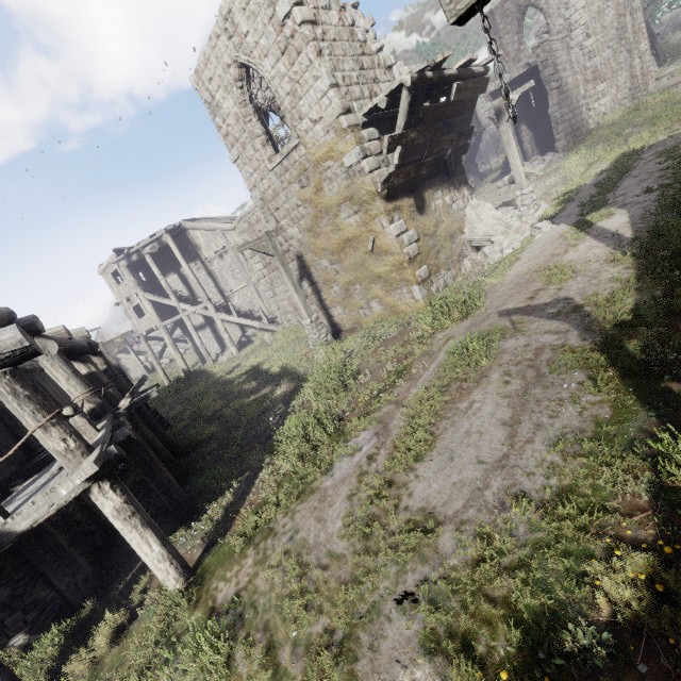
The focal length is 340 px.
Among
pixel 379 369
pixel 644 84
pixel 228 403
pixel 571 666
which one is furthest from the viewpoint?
pixel 644 84

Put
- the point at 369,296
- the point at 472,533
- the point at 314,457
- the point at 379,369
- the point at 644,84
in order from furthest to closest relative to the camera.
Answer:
the point at 644,84, the point at 369,296, the point at 379,369, the point at 314,457, the point at 472,533

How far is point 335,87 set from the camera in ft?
32.3

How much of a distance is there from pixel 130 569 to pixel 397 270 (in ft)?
34.5

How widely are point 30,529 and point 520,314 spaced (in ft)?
32.0

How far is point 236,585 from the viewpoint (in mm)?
4973

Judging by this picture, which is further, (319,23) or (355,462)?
(319,23)

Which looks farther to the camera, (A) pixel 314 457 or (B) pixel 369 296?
(B) pixel 369 296

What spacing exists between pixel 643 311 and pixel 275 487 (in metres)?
7.52

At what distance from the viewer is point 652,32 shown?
31406 millimetres

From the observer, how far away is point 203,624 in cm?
440

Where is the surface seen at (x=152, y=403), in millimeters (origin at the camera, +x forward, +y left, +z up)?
(20938, 11548, -3893)

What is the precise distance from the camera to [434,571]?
376 cm

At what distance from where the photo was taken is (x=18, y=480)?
6.71 m

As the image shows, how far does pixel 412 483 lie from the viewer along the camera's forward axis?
5090mm

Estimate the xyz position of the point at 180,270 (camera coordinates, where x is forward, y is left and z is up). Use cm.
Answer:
(2638, 1240, 540)

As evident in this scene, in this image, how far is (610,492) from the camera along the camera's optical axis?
3.73 meters

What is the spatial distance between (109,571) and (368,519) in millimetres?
6414

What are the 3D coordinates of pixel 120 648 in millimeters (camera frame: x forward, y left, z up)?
(5129, 3310, -4640)

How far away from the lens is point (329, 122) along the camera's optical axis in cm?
1025

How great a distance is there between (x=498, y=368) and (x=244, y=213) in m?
15.4

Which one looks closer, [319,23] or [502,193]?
[319,23]

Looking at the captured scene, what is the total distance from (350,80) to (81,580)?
14.3 m
